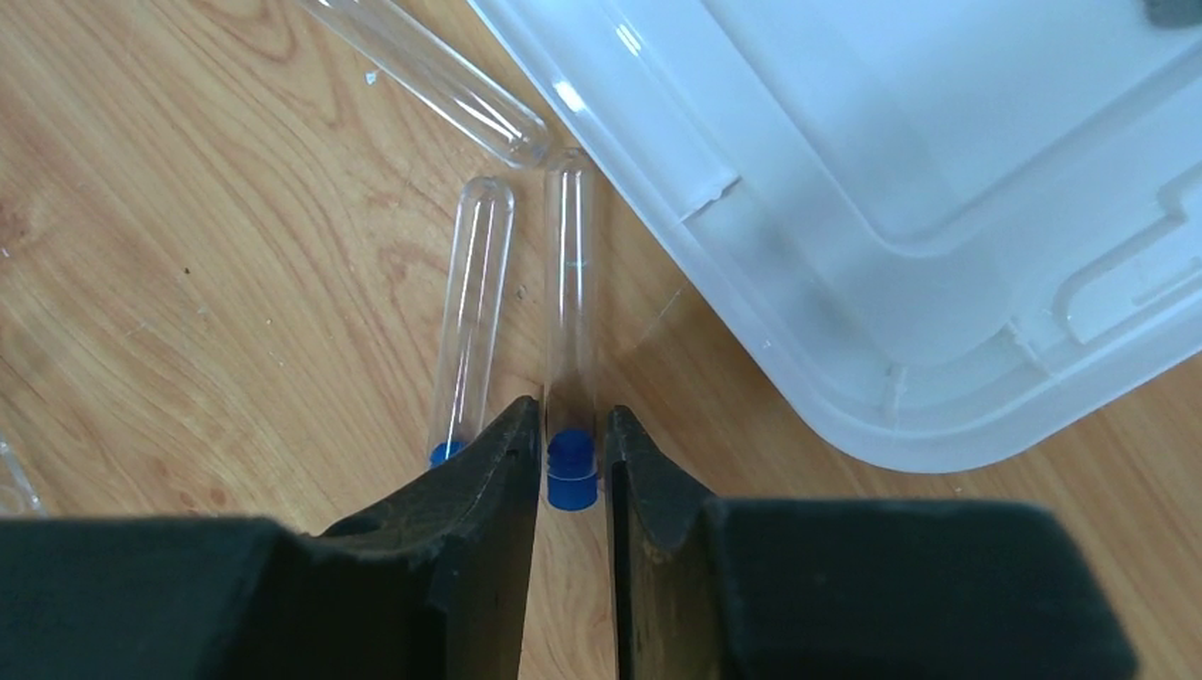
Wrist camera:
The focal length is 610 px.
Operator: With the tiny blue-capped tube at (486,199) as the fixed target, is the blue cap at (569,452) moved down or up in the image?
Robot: up
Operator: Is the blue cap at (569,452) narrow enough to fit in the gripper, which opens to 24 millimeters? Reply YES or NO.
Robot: YES
